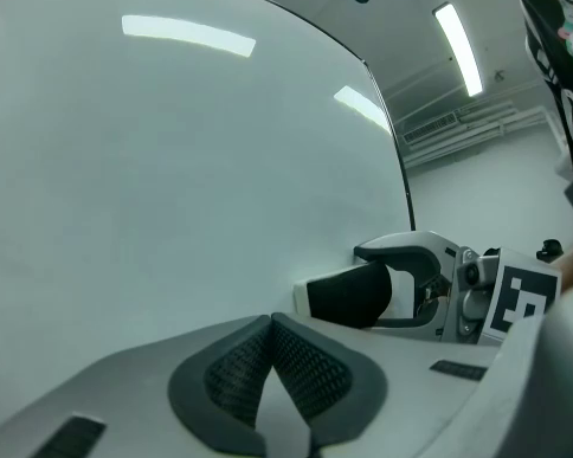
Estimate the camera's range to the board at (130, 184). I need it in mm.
99 mm
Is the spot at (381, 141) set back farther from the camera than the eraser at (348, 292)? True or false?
True
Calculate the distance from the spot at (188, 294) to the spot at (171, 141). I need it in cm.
12.0 cm
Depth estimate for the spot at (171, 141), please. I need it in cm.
11.8 cm
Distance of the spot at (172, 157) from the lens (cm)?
11.7 cm
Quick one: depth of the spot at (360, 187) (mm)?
241 mm
